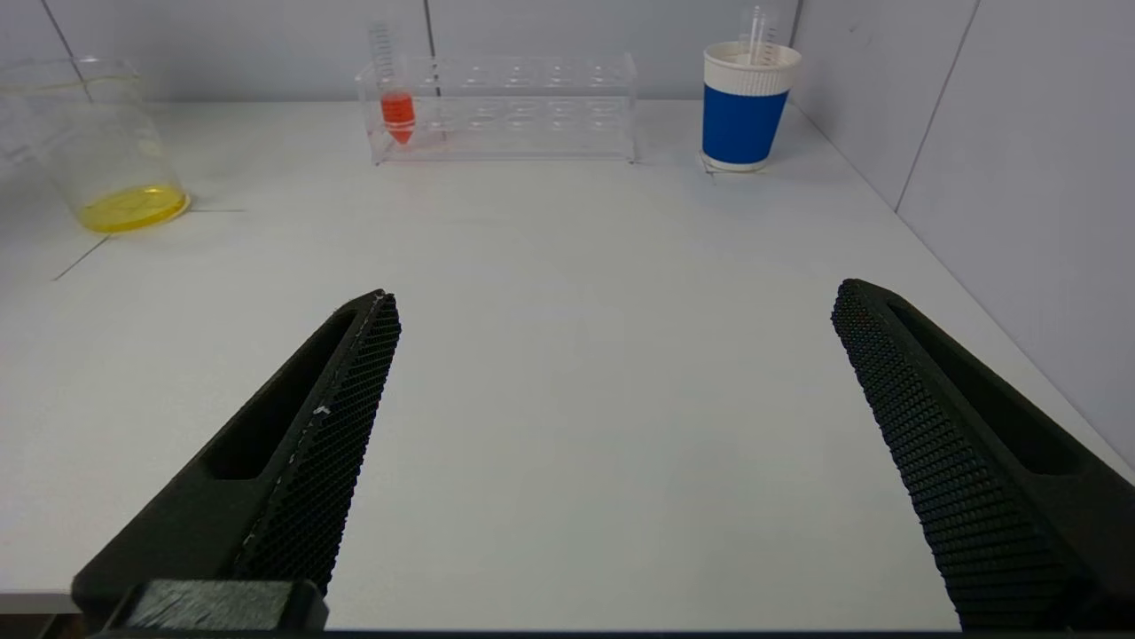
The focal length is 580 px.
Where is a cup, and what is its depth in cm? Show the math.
Pixel: (747, 87)
Edge pixels: (749, 170), (752, 64)
Span in pixels = √((752 - 749)² + (170 - 64)²) = 106 px
Actual span ≈ 8.7 cm
Depth = focal length × actual span / span in pixels = 580 × 8.7 / 106 = 47.6 cm
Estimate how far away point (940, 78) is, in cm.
38.9
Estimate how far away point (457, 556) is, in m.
0.228
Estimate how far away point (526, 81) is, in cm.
65.8
